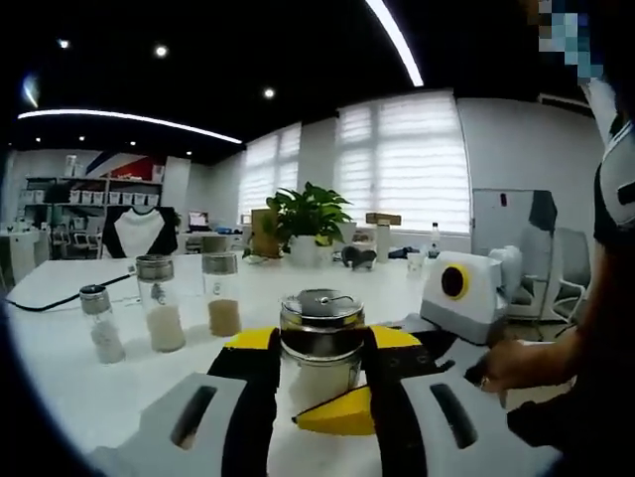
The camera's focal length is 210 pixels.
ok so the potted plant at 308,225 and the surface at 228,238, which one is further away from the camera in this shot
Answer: the surface at 228,238
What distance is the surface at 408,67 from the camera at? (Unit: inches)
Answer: 59.1 inches
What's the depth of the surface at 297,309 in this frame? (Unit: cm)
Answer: 9.7 centimeters
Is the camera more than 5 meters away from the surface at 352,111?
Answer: no
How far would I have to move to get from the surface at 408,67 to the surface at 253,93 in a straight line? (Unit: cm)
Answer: 230.8 centimeters
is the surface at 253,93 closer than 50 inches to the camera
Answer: no
